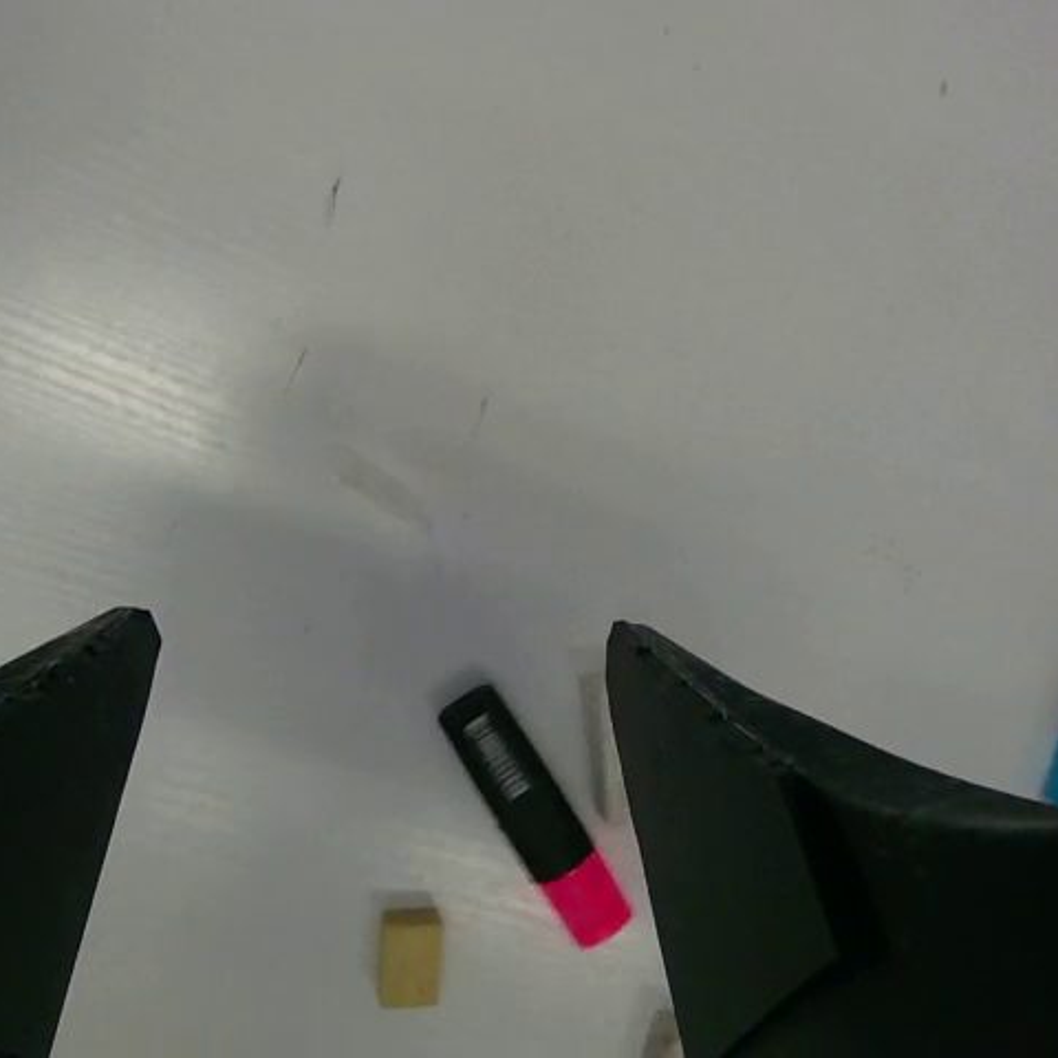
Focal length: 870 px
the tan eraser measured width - 22 mm
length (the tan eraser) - 35 mm
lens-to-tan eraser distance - 308 mm
